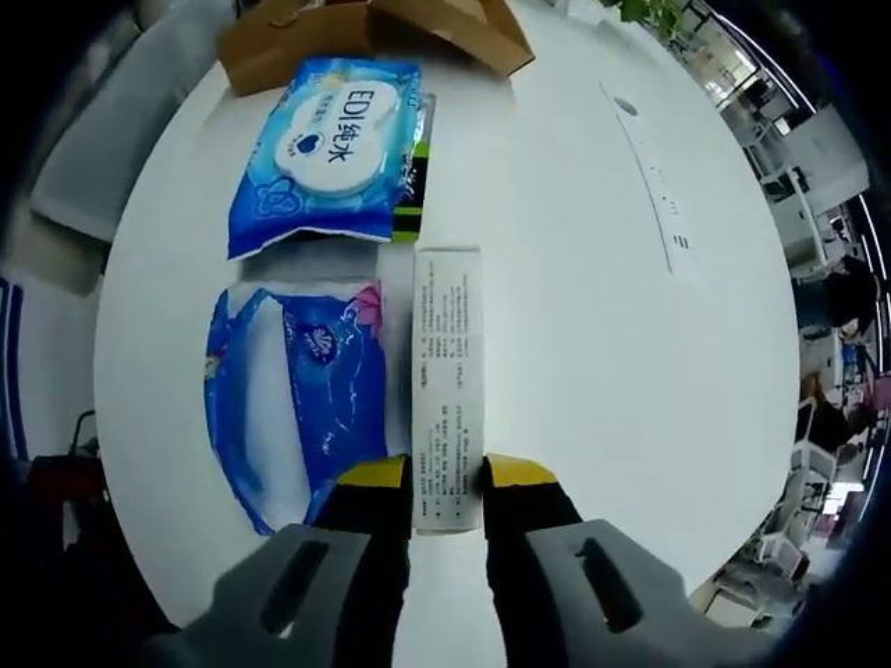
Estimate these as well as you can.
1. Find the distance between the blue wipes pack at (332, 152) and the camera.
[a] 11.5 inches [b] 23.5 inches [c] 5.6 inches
c
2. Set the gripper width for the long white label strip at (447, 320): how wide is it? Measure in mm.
27 millimeters.
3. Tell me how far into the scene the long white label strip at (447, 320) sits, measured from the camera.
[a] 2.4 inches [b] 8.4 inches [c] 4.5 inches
c
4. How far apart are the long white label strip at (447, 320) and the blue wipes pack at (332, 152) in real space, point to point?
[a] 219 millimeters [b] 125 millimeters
b
